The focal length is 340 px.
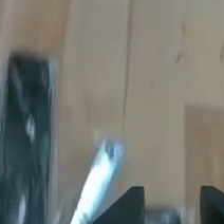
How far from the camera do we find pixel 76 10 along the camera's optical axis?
0.260 metres

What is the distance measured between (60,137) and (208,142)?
10.2cm

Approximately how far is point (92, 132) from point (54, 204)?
0.170 feet

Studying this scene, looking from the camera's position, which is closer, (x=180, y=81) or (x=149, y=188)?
(x=149, y=188)

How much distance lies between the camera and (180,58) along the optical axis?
0.853 feet

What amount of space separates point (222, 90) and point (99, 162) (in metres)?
0.114

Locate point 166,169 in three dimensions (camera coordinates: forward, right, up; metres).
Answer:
(0.224, 0.037, -0.039)

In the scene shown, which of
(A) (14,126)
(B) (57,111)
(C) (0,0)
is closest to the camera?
(A) (14,126)

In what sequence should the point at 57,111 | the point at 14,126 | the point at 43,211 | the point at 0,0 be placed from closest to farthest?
the point at 43,211 < the point at 14,126 < the point at 57,111 < the point at 0,0

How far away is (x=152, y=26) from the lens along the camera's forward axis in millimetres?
267

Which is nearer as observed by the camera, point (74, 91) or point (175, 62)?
point (74, 91)

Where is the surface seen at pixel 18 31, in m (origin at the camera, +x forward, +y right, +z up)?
(0.245, -0.063, 0.055)

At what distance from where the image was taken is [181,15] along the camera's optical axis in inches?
10.88

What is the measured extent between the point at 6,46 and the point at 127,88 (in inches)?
3.33

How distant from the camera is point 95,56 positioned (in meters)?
0.248

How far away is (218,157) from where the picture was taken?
0.768ft

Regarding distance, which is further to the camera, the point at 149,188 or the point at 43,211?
the point at 149,188

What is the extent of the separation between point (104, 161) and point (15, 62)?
0.088 meters

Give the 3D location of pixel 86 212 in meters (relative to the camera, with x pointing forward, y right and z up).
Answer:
(0.196, -0.015, -0.058)

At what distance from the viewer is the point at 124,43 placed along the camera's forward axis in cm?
25.6

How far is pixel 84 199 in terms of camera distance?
199 millimetres

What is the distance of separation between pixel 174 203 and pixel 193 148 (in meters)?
0.041

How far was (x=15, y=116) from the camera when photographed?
209 millimetres
